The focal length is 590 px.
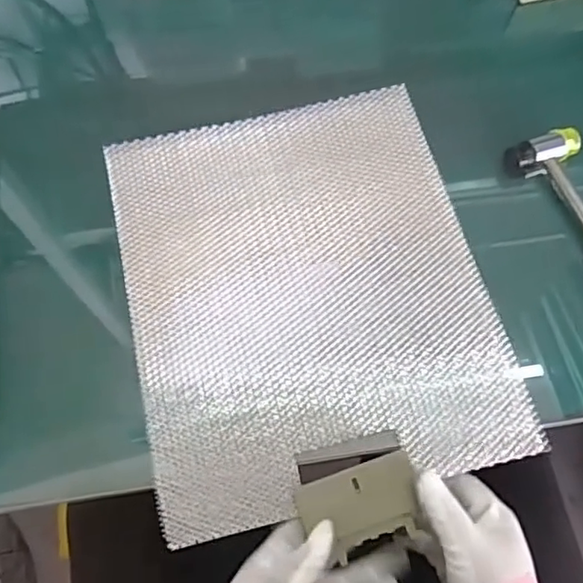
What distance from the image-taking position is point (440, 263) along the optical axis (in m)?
0.476

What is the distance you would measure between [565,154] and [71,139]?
79.4 cm

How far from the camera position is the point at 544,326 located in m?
1.131

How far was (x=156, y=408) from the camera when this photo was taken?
428 mm

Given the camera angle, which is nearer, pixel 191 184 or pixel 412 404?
pixel 412 404

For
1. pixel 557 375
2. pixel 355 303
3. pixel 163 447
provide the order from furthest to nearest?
pixel 557 375 → pixel 355 303 → pixel 163 447

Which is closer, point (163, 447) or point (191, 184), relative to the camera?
point (163, 447)

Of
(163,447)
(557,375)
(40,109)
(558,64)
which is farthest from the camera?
(557,375)

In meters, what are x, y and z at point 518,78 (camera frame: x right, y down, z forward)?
(0.343, -0.322, 0.897)

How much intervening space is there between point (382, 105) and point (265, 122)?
105mm

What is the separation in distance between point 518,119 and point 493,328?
1.987 ft

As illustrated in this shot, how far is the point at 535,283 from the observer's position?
3.685 ft

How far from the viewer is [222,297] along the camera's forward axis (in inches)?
18.43

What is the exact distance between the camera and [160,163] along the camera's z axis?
507 mm

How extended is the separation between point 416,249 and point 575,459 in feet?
2.826

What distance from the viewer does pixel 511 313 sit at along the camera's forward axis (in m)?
1.192

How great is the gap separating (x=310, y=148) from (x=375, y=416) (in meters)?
0.236

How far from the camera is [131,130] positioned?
1.026m

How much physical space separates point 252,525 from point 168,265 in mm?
209

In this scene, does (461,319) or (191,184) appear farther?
(191,184)

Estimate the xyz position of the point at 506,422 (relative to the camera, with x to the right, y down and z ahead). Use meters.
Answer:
(0.155, 0.094, 0.430)

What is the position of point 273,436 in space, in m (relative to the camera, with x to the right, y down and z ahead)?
(-0.013, 0.105, 0.431)

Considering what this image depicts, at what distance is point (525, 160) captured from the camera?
50.2 centimetres
